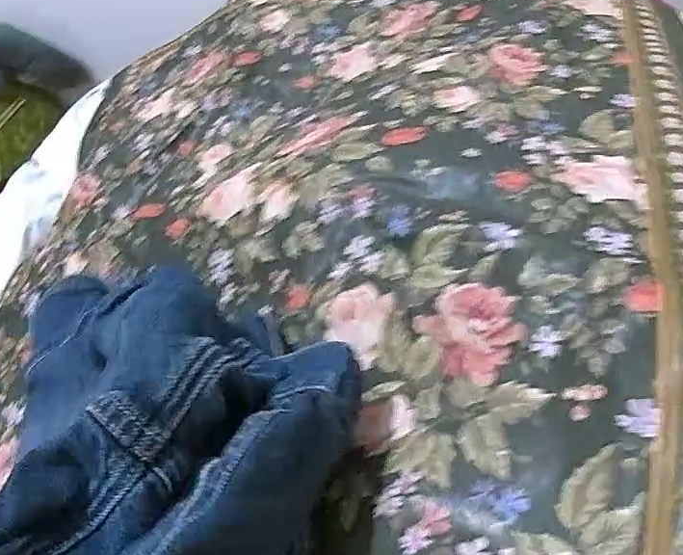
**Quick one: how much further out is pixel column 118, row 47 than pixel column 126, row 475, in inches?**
55.8 inches

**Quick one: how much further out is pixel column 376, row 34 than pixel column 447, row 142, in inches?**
10.0 inches

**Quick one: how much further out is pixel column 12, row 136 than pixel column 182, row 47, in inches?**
30.2 inches

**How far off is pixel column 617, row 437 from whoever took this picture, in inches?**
8.8 inches

